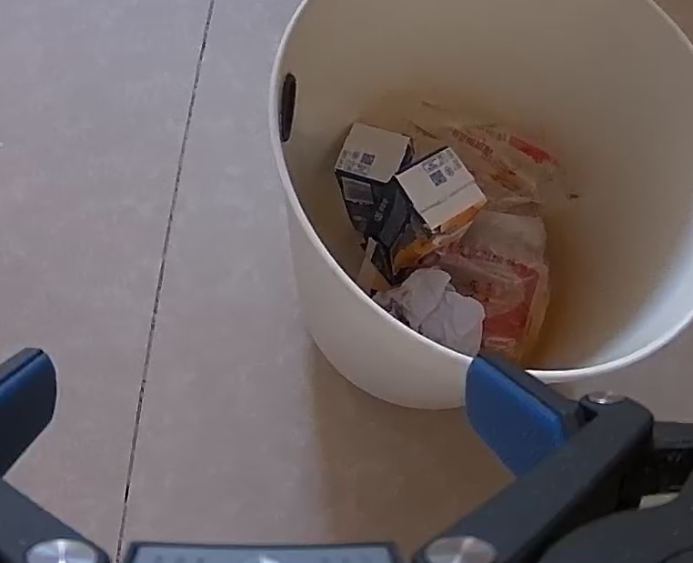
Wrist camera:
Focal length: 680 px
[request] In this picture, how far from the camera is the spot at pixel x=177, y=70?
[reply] The depth is 57.6 centimetres.
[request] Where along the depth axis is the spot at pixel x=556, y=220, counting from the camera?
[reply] Close to 45.7 centimetres.
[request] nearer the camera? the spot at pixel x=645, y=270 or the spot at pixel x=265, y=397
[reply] The spot at pixel x=645, y=270 sits closer.
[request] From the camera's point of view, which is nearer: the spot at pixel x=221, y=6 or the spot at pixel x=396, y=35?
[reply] The spot at pixel x=396, y=35 is closest.
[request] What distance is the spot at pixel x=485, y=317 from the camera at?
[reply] Roughly 41.7 centimetres.
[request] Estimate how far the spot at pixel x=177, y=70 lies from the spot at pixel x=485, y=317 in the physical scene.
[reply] Somewhere around 35.5 centimetres.
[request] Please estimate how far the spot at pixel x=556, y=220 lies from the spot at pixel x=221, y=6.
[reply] Best guess: 37.4 centimetres.
